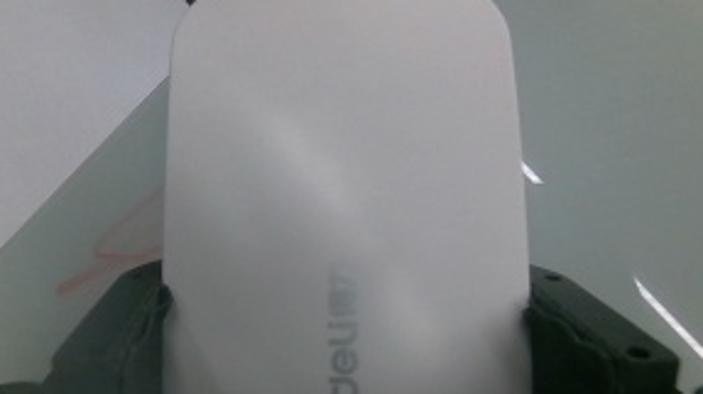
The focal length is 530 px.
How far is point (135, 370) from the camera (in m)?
0.074
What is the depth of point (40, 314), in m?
0.159
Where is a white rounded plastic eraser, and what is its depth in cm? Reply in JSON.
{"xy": [344, 233], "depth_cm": 8.7}
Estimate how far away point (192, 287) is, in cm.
8.8
